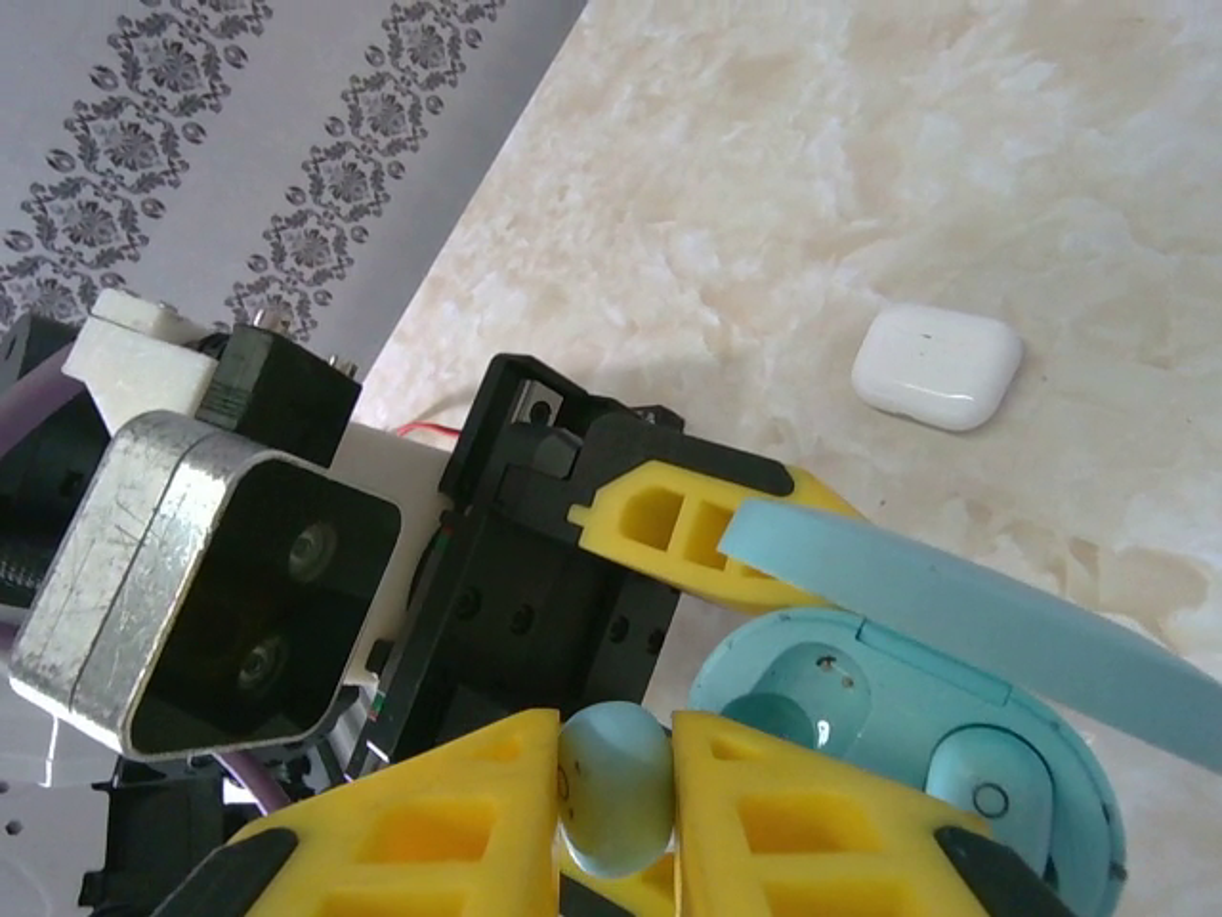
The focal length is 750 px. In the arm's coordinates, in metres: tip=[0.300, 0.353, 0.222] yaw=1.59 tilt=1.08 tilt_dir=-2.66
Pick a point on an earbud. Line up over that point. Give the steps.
Earbud: pixel (615, 786)
Where the gripper would land: (616, 750)
Error right in the image: about 0.004 m
Error up in the image: about -0.004 m
Image right, in the arm's axes = (cos(yaw), sin(yaw)) = (cos(1.59), sin(1.59)) = (-0.019, 1.000)
Image up, in the arm's axes = (-sin(yaw), cos(yaw)) = (-1.000, -0.019)
Move = error right * image right + error up * image up = 0.004 * (-0.019, 1.000) + (-0.004) * (-1.000, -0.019) = (0.004, 0.004) m
Target = tip + move = (0.300, 0.353) + (0.004, 0.004) = (0.304, 0.357) m
Distance to move = sqrt(0.004^2 + 0.004^2) = 0.006 m
Lined up to begin with (within 0.02 m)? 0.006 < 0.02, so yes
